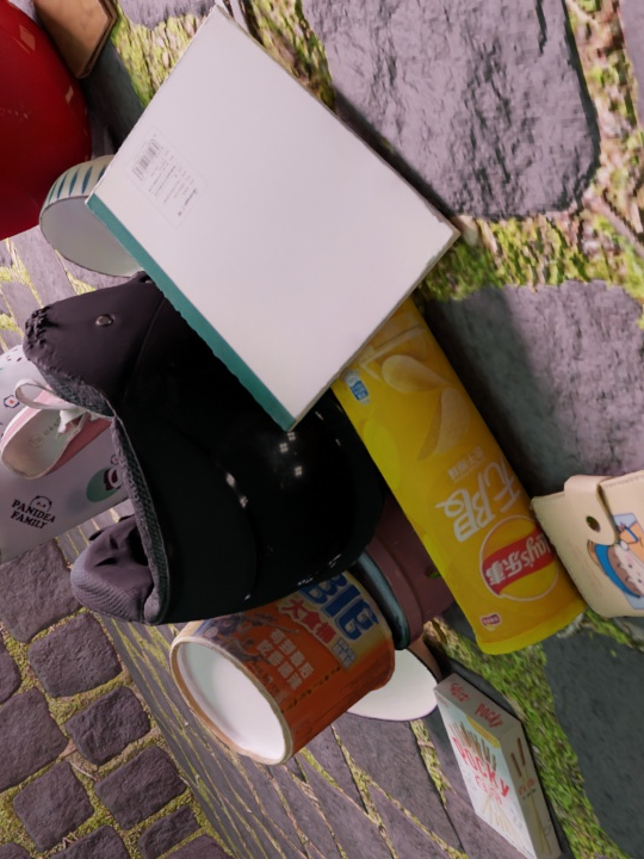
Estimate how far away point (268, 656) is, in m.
0.776
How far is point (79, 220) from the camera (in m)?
0.881
